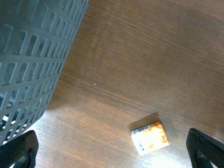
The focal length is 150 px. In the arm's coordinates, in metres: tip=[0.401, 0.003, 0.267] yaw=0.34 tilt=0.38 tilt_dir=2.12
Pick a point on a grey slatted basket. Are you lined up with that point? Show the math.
Grey slatted basket: at (15, 61)
Going straight down, the gripper lands at: (122, 89)
Error right in the picture ≈ -0.112 m
Error up in the picture ≈ 0.053 m
Picture right, in the arm's axes = (cos(yaw), sin(yaw)) = (cos(0.34), sin(0.34)) = (0.943, 0.333)
Picture up, in the arm's axes = (-sin(yaw), cos(yaw)) = (-0.333, 0.943)
Move = error right · picture right + error up · picture up = -0.112 · (0.943, 0.333) + 0.053 · (-0.333, 0.943) = (-0.123, 0.013) m
Goal = tip + move = (0.401, 0.003) + (-0.123, 0.013) = (0.278, 0.016) m
Distance to move = √((-0.123)² + 0.013²) = 0.124 m
Lined up (within 0.02 m)? 0.124 ≥ 0.02, so no
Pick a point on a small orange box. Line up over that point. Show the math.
Small orange box: at (150, 138)
Going straight down, the gripper lands at: (122, 89)
Error right in the picture ≈ 0.067 m
Error up in the picture ≈ -0.111 m
Picture right, in the arm's axes = (cos(yaw), sin(yaw)) = (cos(0.34), sin(0.34)) = (0.943, 0.333)
Picture up, in the arm's axes = (-sin(yaw), cos(yaw)) = (-0.333, 0.943)
Move = error right · picture right + error up · picture up = 0.067 · (0.943, 0.333) + (-0.111) · (-0.333, 0.943) = (0.100, -0.082) m
Goal = tip + move = (0.401, 0.003) + (0.100, -0.082) = (0.501, -0.079) m
Distance to move = √(0.100² + (-0.082)²) = 0.129 m
Already lined up (within 0.02 m)? 0.129 ≥ 0.02, so no
